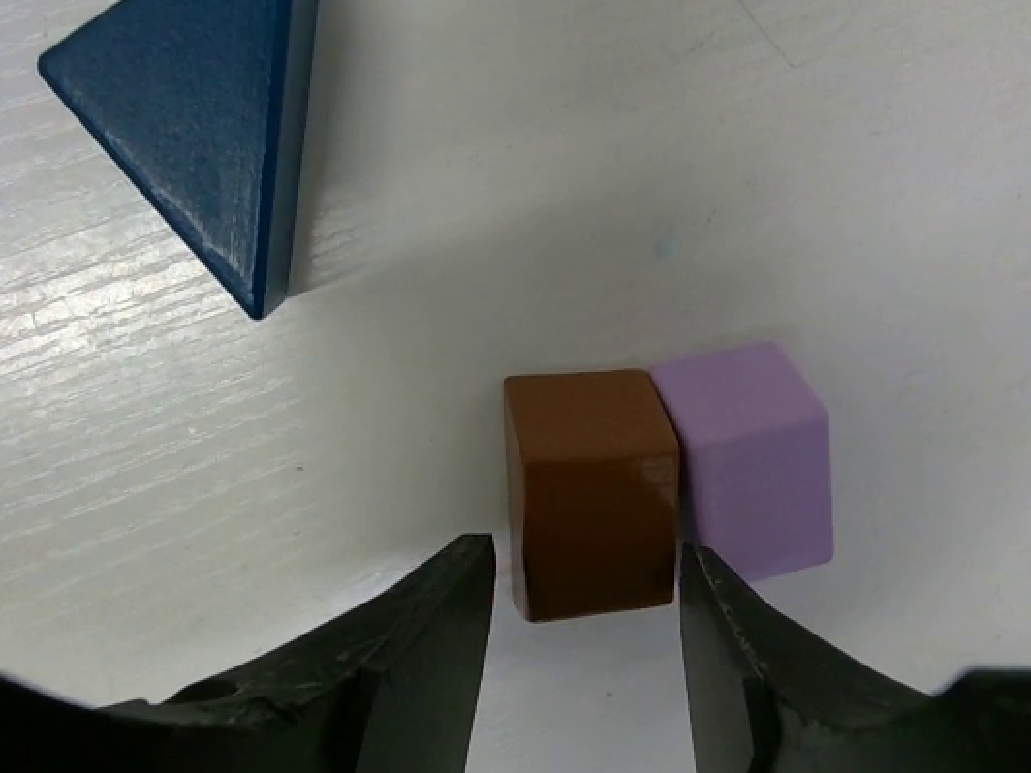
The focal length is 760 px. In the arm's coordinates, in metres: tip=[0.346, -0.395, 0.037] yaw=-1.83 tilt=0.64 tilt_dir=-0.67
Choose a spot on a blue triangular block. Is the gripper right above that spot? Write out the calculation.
Blue triangular block: at (187, 117)
Going straight down, the gripper lands at: (581, 557)
Error right in the picture ≈ -0.056 m
Error up in the picture ≈ 0.076 m
Picture right, in the arm's axes = (cos(yaw), sin(yaw)) = (cos(-1.83), sin(-1.83)) = (-0.256, -0.967)
Picture up, in the arm's axes = (-sin(yaw), cos(yaw)) = (0.967, -0.256)
Move = error right × picture right + error up × picture up = -0.056 × (-0.256, -0.967) + 0.076 × (0.967, -0.256) = (0.088, 0.035) m
Target = tip + move = (0.346, -0.395) + (0.088, 0.035) = (0.434, -0.360) m
Distance to move = √(0.088² + 0.035²) = 0.095 m
Lined up (within 0.02 m)? 0.095 ≥ 0.02, so no
